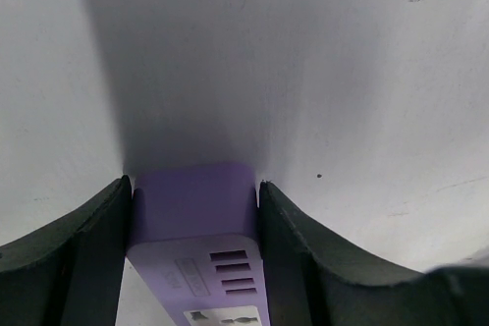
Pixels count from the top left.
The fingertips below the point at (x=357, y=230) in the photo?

no

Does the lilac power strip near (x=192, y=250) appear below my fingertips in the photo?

yes

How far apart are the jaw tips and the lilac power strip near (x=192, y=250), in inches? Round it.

1 inch

